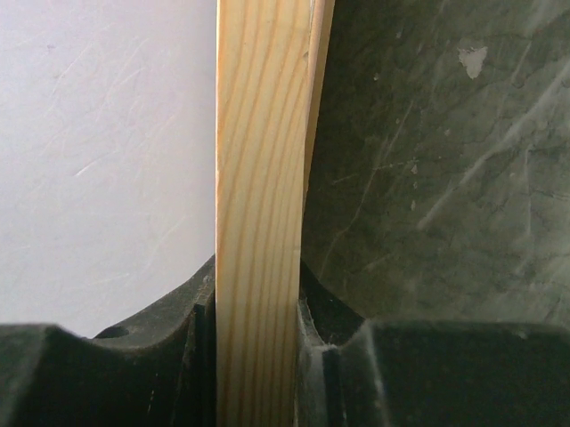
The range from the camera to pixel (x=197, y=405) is 0.082 metres.
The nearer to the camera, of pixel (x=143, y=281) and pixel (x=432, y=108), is pixel (x=432, y=108).
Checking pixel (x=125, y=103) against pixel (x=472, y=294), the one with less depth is pixel (x=472, y=294).
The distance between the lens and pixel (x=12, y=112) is 0.392 metres.
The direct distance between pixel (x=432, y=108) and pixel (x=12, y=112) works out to 0.419 metres.
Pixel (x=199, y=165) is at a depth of 0.471 metres.
